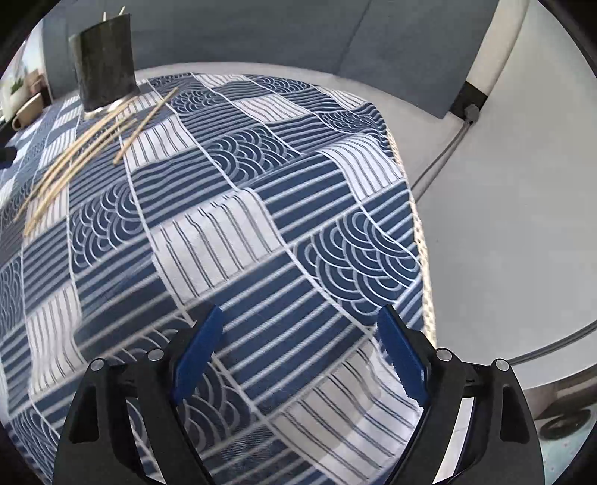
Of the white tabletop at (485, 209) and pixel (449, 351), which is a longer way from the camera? The white tabletop at (485, 209)
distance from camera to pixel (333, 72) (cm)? 33.7 cm
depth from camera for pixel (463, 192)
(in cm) 38.4 cm
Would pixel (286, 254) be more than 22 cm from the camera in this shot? No
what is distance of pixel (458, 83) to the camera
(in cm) 28.1 cm
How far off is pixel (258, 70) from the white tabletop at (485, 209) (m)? 0.502 m
